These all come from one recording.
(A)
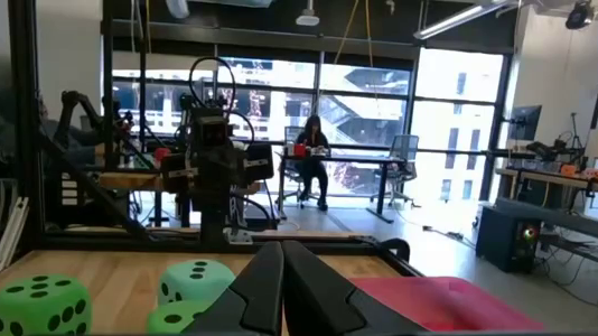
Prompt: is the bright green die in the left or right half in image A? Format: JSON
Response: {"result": "left"}

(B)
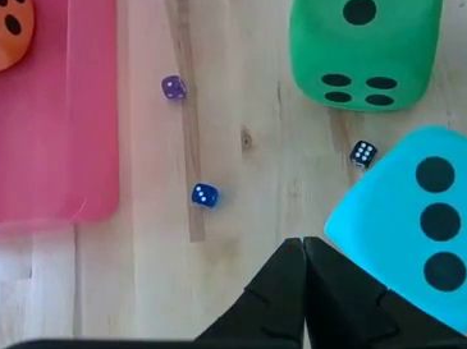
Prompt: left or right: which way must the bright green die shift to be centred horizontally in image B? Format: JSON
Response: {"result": "left"}

